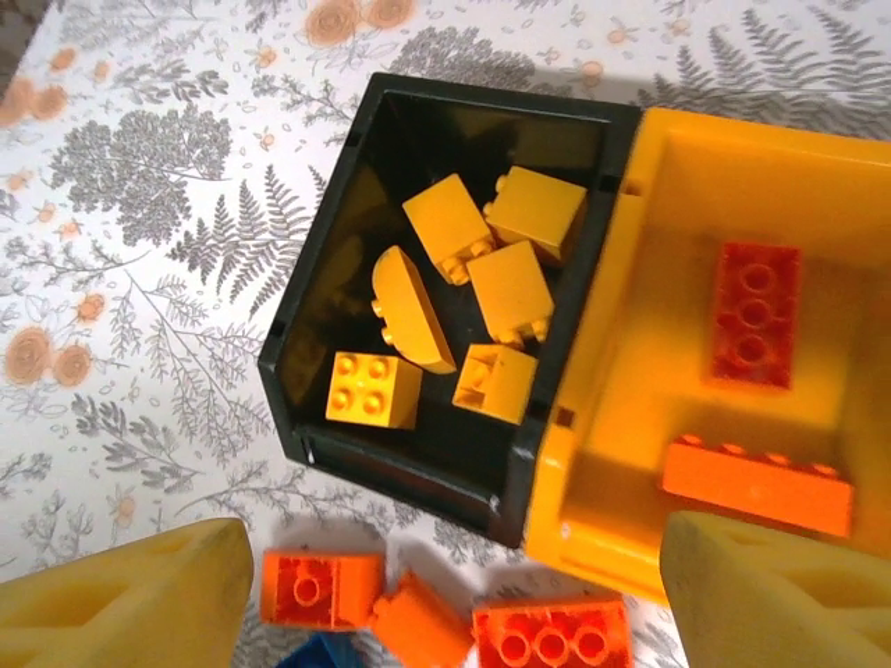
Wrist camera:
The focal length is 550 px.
### What length does the black bin located at (407, 110) have in cm? Digits only.
18.1

### Not the length, the width: how wide is the yellow brick located at (376, 388) in cm? Digits only.
4.4

### How far does the black bin located at (407, 110) lie from the point of view of this shot in cm? Digits only.
24.8

### If I'm looking through this camera, how far away is the orange-yellow bin located at (710, 181) in cm? Digits only.
21.8

### From where this photo was taken, how far away is the yellow brick located at (376, 388) in cm? Digits only.
24.8

